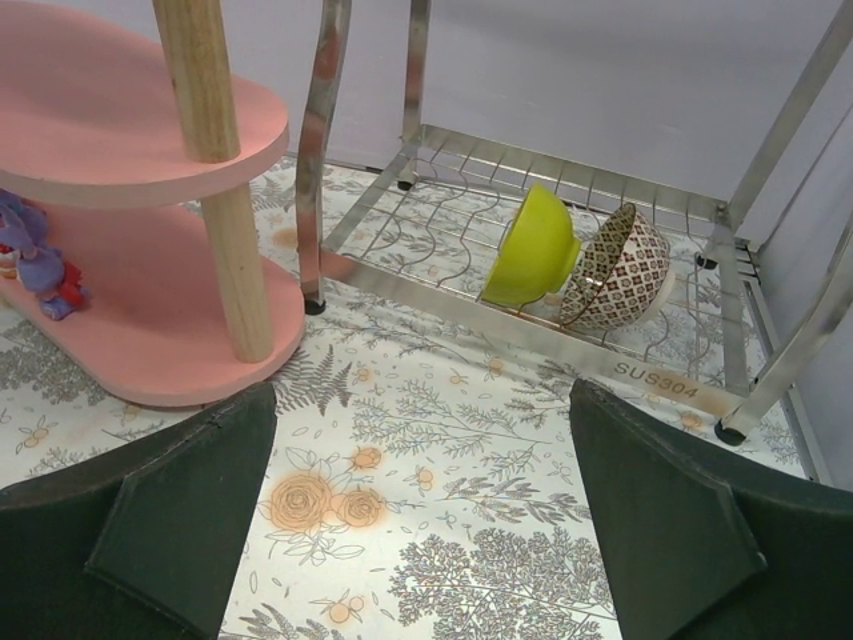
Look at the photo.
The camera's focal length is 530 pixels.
Would at least one of these be false in the camera view: 'the wooden post located at [191, 27] is right of the gripper', 'the gripper is left of the wooden post located at [191, 27]'?
=> yes
Would the wooden post located at [191, 27] be cut away before the middle if you cropped the photo bit by bit from its left side?
=> yes
